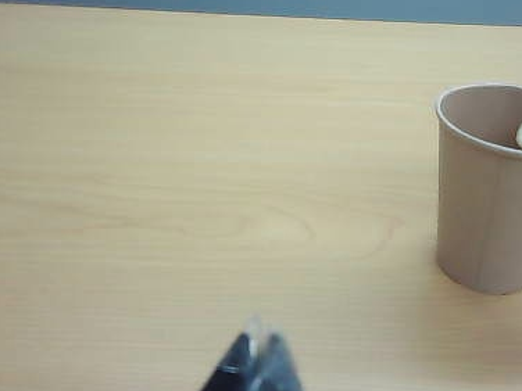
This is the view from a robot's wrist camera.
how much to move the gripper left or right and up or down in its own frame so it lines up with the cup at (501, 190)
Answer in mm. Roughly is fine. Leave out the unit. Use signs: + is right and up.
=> (94, -98)
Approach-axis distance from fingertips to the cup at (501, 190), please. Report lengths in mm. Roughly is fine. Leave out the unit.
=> 177
